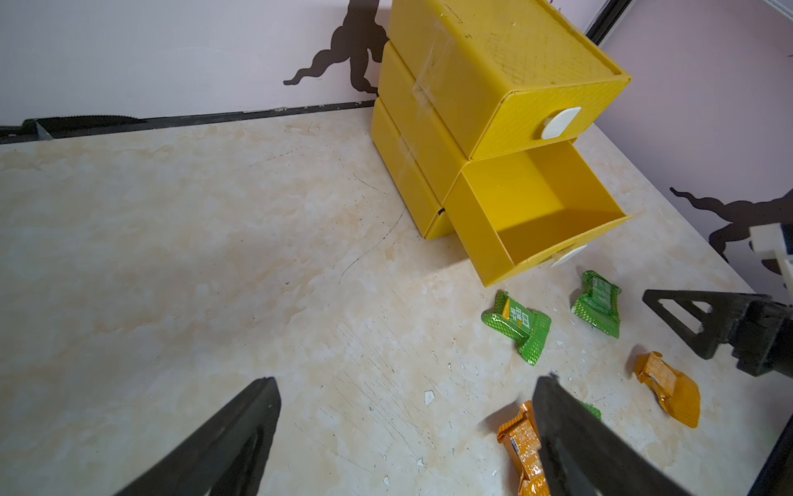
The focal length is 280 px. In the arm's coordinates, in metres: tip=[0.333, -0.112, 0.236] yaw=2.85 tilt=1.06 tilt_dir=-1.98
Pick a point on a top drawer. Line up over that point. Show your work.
Top drawer: at (505, 66)
Where the gripper would land: (352, 417)
Offset right in the image ≈ 0.092 m
Offset up in the image ≈ 0.234 m
Image right, in the arm's axes = (cos(yaw), sin(yaw)) = (cos(2.85), sin(2.85)) = (-0.958, 0.287)
Image up, in the arm's axes = (-sin(yaw), cos(yaw)) = (-0.287, -0.958)
Move = offset right * image right + offset up * image up = 0.092 * (-0.958, 0.287) + 0.234 * (-0.287, -0.958) = (-0.155, -0.198) m
New position = tip + move = (0.333, -0.112) + (-0.155, -0.198) = (0.178, -0.310) m
Distance to move = sqrt((-0.155)^2 + (-0.198)^2) = 0.251 m
Lined up already (within 0.02 m)? 0.251 >= 0.02, so no
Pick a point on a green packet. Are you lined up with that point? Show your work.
Green packet: at (524, 324)
Where the gripper would land: (352, 417)
Offset right in the image ≈ 0.206 m
Offset up in the image ≈ 0.095 m
Image right, in the arm's axes = (cos(yaw), sin(yaw)) = (cos(2.85), sin(2.85)) = (-0.958, 0.287)
Image up, in the arm's axes = (-sin(yaw), cos(yaw)) = (-0.287, -0.958)
Move = offset right * image right + offset up * image up = 0.206 * (-0.958, 0.287) + 0.095 * (-0.287, -0.958) = (-0.225, -0.032) m
New position = tip + move = (0.333, -0.112) + (-0.225, -0.032) = (0.108, -0.144) m
Distance to move = sqrt((-0.225)^2 + (-0.032)^2) = 0.227 m
Lined up (within 0.02 m)? 0.227 >= 0.02, so no
